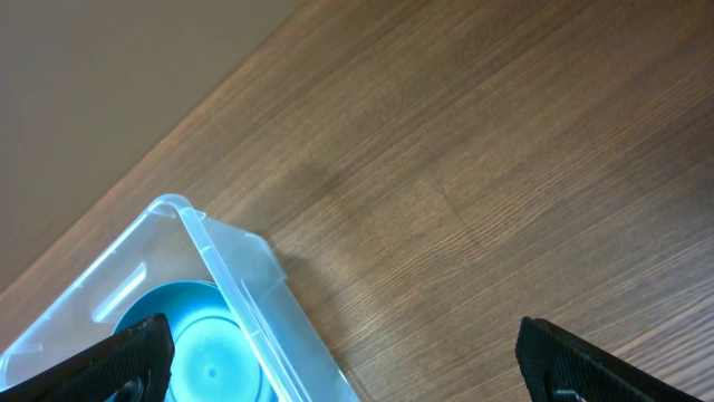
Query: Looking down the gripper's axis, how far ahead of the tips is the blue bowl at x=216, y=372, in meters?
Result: around 0.195 meters
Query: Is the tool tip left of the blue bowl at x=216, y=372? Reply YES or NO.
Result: NO
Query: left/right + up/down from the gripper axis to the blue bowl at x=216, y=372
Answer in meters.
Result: 0.145 meters to the left, 0.250 meters down
